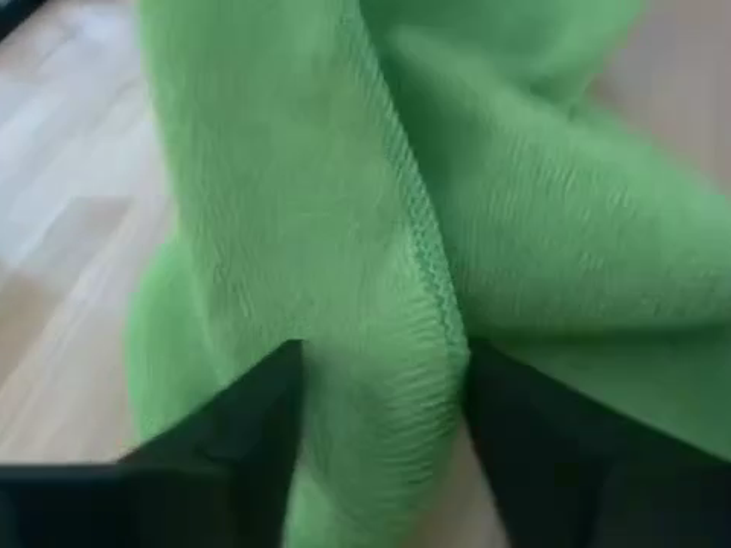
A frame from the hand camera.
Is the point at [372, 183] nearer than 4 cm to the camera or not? No.
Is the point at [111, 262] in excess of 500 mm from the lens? No.
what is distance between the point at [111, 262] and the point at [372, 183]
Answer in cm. 15.3 cm.
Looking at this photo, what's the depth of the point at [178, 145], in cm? 12.3 cm.
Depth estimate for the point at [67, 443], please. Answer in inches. 6.3 in.
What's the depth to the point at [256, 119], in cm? 12.0 cm.
